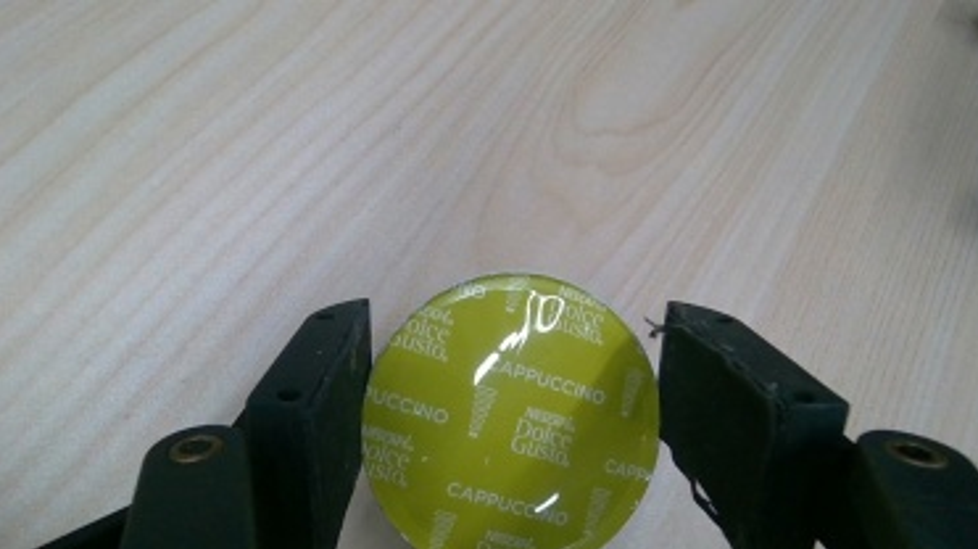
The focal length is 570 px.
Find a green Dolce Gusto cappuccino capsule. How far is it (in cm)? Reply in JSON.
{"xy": [512, 399], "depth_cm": 8.6}
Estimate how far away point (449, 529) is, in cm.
8.4
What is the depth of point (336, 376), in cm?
7.8
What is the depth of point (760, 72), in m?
0.191
